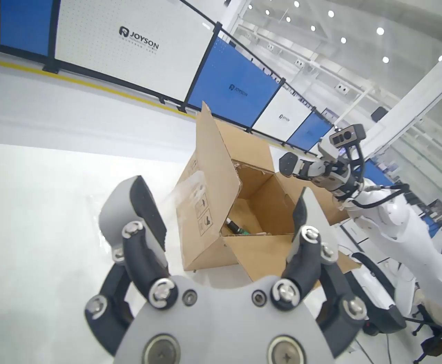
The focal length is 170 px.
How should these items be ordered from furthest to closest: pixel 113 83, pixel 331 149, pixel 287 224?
pixel 113 83 > pixel 287 224 > pixel 331 149

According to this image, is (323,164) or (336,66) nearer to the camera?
(323,164)

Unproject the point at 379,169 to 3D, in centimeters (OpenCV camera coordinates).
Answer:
(549.1, -40.6, 556.5)

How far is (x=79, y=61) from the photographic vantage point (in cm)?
153.3

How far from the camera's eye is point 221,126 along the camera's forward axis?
0.463m

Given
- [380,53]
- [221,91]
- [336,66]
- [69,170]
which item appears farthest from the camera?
[336,66]

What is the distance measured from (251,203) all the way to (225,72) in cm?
229.4

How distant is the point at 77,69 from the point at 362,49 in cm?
831.0

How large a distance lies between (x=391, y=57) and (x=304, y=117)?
16.049 feet

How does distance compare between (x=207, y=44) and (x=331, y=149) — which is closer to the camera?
(x=331, y=149)

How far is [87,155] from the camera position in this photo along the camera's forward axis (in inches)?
16.15

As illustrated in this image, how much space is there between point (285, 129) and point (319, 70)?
4.806 meters

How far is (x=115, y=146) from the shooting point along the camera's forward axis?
1.315 meters

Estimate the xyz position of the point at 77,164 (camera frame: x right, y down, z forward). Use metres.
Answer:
(-0.354, -0.040, 0.378)

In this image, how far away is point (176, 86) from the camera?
2130 millimetres

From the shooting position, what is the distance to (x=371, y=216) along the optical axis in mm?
325

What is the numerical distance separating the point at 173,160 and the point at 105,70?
1285 millimetres

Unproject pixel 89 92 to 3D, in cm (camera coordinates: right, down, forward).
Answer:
(-135.3, -89.5, 156.0)

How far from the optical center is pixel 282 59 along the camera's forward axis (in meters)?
6.460

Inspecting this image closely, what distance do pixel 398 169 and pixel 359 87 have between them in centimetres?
350.4

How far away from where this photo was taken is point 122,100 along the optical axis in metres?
1.761

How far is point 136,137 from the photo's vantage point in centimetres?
151.7

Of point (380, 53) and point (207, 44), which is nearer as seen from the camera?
point (207, 44)
